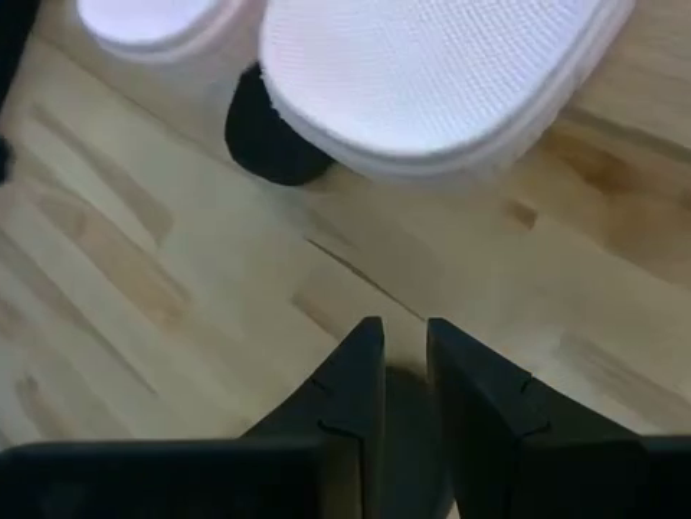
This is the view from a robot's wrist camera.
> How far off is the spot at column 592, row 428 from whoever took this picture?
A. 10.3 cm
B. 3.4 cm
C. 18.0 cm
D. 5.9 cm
D. 5.9 cm
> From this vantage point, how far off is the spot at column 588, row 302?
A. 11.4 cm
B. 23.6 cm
B. 23.6 cm
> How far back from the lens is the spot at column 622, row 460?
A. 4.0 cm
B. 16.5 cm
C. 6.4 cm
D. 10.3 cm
A. 4.0 cm
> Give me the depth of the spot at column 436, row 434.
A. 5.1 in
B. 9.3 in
B. 9.3 in
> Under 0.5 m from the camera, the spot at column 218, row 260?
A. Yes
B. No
A. Yes
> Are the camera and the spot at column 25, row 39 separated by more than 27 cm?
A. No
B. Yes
B. Yes
